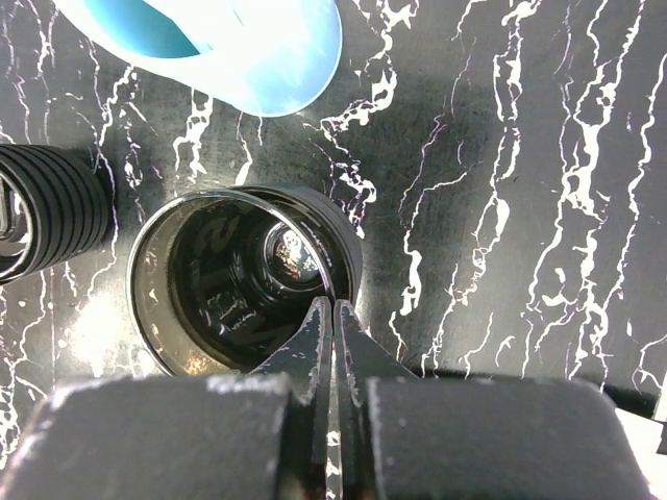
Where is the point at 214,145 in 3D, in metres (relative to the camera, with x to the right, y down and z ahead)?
(-0.095, -0.084, 0.313)

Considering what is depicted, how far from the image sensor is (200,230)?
189mm

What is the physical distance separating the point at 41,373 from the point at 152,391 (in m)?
0.435

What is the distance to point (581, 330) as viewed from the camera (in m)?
0.315

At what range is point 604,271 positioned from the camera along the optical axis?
1.000 ft

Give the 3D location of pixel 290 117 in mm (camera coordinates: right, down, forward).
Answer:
(-35, -102, 304)

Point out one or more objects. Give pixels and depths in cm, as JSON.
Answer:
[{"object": "open black cup", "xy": [207, 272], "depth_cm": 20.5}]

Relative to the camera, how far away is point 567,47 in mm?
277

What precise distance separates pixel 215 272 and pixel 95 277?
19.8cm

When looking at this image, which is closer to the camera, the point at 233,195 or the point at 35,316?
the point at 233,195

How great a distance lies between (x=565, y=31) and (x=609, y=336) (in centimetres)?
22.7

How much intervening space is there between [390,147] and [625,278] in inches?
8.00

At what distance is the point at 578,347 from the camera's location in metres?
0.318

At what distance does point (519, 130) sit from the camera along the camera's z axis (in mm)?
291

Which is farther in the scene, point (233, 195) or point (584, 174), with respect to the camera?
point (584, 174)

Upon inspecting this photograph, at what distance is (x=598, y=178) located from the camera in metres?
0.292

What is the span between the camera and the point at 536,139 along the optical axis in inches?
11.44

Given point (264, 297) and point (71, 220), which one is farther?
point (71, 220)
